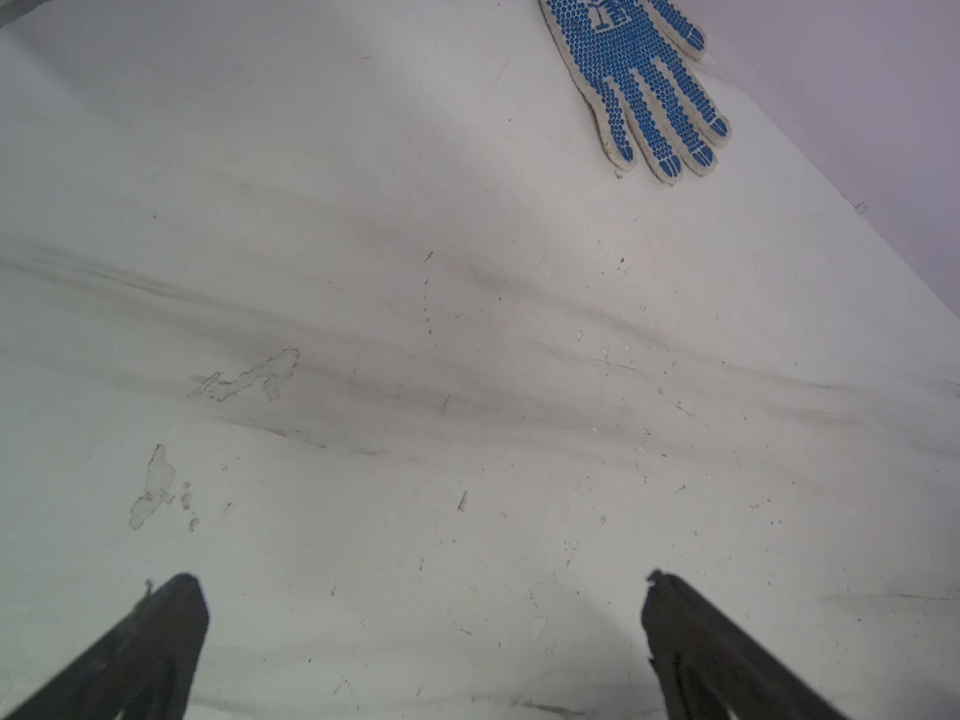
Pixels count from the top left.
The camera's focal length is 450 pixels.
Forward distance along the gripper's axis, fingertips to the blue-dotted white knit glove? Roughly is fine.
around 33 centimetres
Do the fingers need to come up or go down in the wrist cam's view to aim at the blue-dotted white knit glove?
up
In order to align with the blue-dotted white knit glove, should the arm translate left or right?
right
